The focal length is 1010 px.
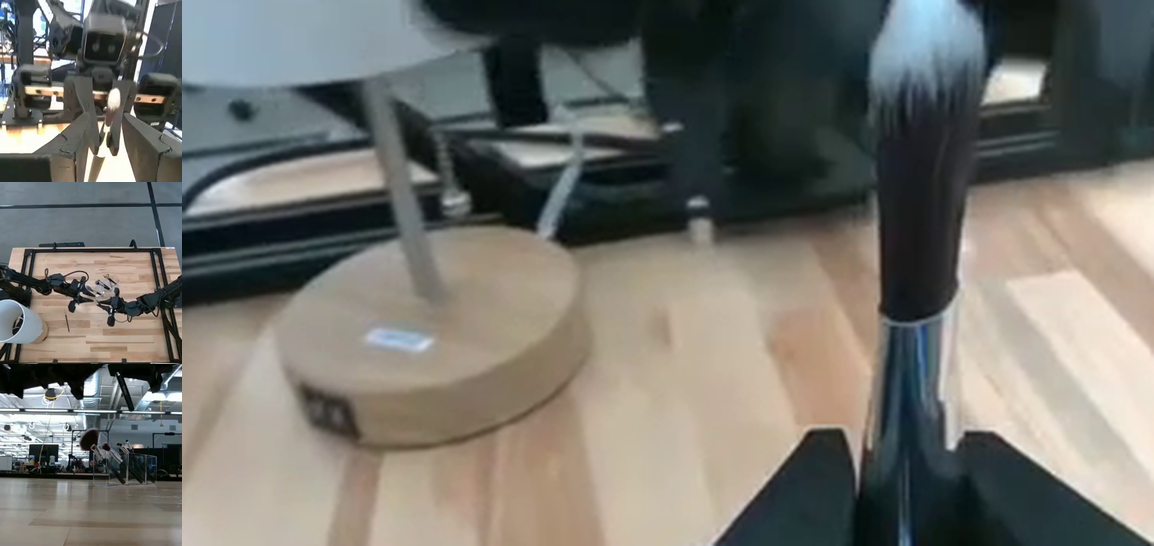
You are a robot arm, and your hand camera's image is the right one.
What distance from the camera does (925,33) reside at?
0.269ft

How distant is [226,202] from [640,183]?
25.7cm

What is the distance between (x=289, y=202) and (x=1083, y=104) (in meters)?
0.556

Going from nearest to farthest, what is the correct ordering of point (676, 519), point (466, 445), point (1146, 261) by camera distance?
point (676, 519) < point (466, 445) < point (1146, 261)

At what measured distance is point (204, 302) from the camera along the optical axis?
579 millimetres

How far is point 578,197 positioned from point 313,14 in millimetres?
252

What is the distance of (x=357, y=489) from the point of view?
1.442 feet

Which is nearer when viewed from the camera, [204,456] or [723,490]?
[723,490]

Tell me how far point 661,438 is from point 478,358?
0.087m

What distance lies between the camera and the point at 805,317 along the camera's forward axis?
507 millimetres

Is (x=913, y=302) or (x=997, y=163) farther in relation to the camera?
(x=997, y=163)

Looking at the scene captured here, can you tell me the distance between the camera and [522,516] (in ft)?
1.353

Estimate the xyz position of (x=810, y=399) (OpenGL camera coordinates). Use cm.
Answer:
(6.6, -5.7, -45.2)

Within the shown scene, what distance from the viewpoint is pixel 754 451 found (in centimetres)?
42.9

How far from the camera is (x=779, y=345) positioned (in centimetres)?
48.9

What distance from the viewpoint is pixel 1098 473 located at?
390 mm

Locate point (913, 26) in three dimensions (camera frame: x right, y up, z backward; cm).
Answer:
(2.1, 2.1, -8.3)

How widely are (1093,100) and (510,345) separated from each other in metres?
0.340

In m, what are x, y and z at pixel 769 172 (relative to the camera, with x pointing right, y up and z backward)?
(0.062, 0.059, -0.596)

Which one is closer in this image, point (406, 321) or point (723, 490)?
point (723, 490)

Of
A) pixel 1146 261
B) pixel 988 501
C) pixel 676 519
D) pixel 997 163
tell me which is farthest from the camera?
pixel 997 163

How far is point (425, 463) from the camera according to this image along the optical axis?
44.7 cm

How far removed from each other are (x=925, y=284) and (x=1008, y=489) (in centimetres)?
1.9
